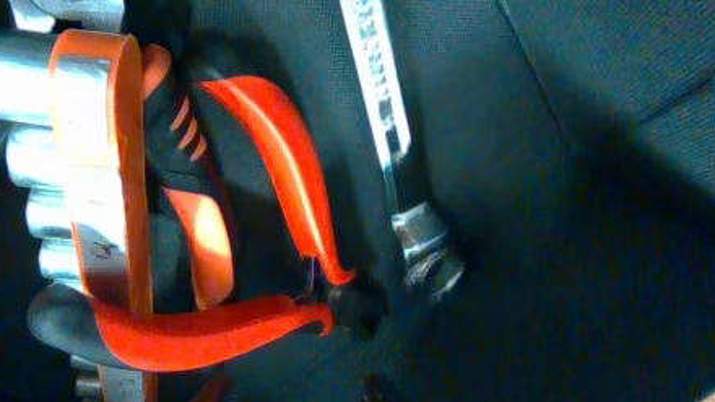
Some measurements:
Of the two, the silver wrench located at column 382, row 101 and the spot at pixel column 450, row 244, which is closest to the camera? The silver wrench located at column 382, row 101.
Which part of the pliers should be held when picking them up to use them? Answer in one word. Handles
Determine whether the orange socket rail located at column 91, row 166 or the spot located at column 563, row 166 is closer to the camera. The orange socket rail.
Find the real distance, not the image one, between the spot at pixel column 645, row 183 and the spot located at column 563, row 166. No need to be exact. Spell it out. Three centimetres.
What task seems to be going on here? Hand tools seem to be getting sorted or picked up from a dark surface.
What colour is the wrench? The wrench is silver.
